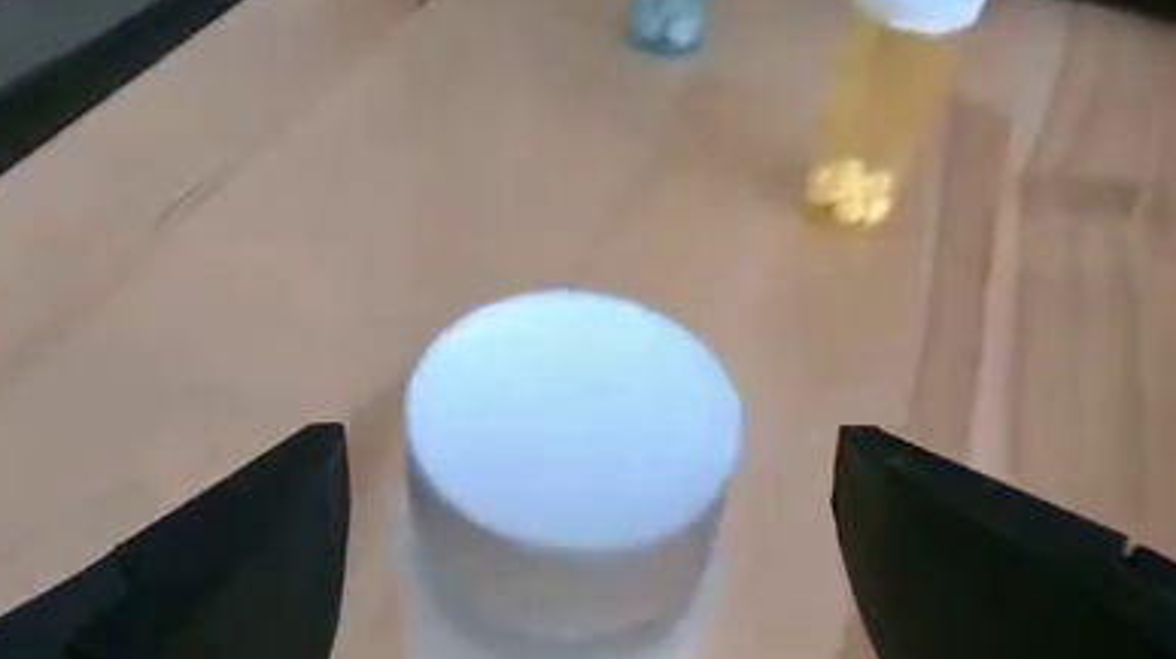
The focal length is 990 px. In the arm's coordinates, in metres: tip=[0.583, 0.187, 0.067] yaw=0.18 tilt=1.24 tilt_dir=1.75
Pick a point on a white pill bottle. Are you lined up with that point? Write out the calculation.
White pill bottle: at (563, 542)
Going straight down, the gripper lands at: (606, 460)
Error right in the picture ≈ -0.005 m
Error up in the picture ≈ -0.017 m
Picture right, in the arm's axes = (cos(yaw), sin(yaw)) = (cos(0.18), sin(0.18)) = (0.984, 0.179)
Picture up, in the arm's axes = (-sin(yaw), cos(yaw)) = (-0.179, 0.984)
Move = error right × picture right + error up × picture up = -0.005 × (0.984, 0.179) + (-0.017) × (-0.179, 0.984) = (-0.002, -0.018) m
New position = tip + move = (0.583, 0.187) + (-0.002, -0.018) = (0.581, 0.169) m
Distance to move = √((-0.002)² + (-0.018)²) = 0.018 m
Lined up (within 0.02 m)? 0.018 < 0.02, so yes
